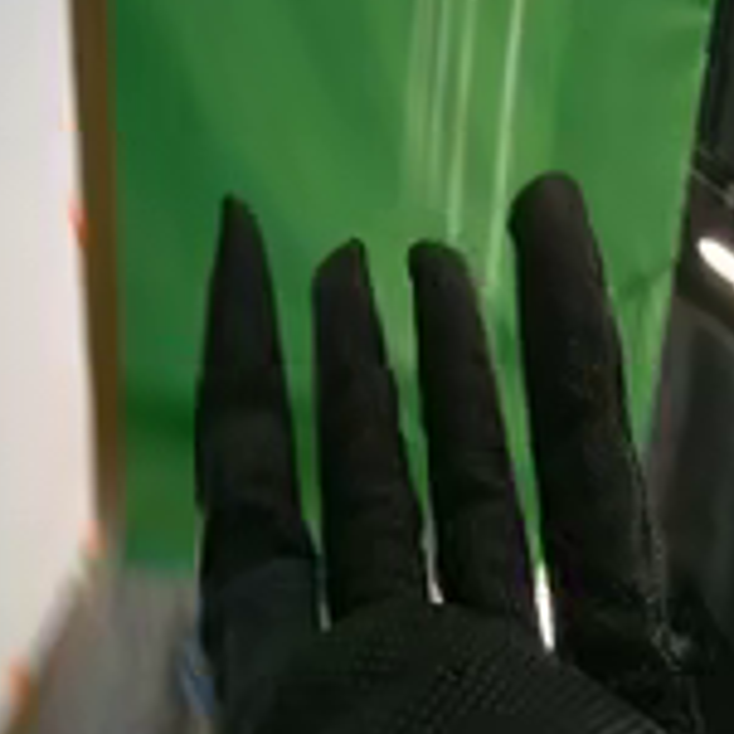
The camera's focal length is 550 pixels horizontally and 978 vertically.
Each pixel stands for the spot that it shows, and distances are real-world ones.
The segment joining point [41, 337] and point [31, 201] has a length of 47 mm.
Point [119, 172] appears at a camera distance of 515 mm.
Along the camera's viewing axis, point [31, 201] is 347 mm out.
